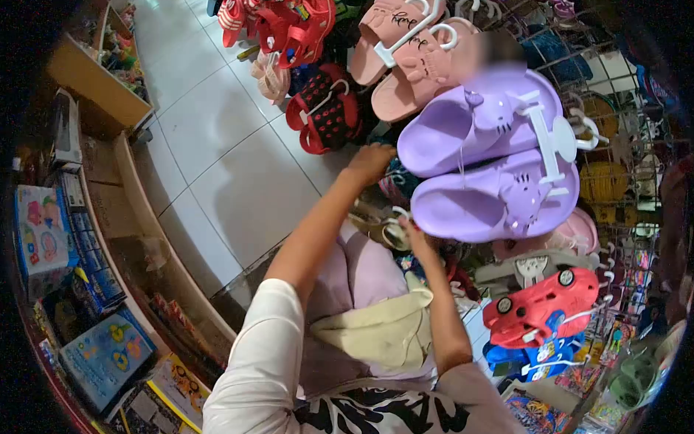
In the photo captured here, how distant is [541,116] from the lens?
0.15 m

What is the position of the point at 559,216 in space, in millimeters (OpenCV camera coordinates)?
(254, -4, 182)

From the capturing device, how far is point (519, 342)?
24.1 cm

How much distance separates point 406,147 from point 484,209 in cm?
13.5

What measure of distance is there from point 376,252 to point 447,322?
18.1 centimetres

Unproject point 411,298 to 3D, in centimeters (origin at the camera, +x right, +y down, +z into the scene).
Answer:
(10.9, 13.7, 35.5)

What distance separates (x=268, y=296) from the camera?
0.22 m

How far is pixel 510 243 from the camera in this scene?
33.6 cm

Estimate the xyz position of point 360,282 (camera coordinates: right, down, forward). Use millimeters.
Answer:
(23, 110, 370)

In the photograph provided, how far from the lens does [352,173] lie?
353 millimetres

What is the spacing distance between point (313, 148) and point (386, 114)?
322mm

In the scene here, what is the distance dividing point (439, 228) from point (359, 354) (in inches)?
8.56

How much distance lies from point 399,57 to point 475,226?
23.7 centimetres

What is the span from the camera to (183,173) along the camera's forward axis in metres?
0.75

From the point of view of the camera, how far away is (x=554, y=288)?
0.18 m

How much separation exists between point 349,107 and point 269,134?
17.97 inches

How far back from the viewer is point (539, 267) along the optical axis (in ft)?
0.72

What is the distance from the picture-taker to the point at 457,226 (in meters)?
0.27
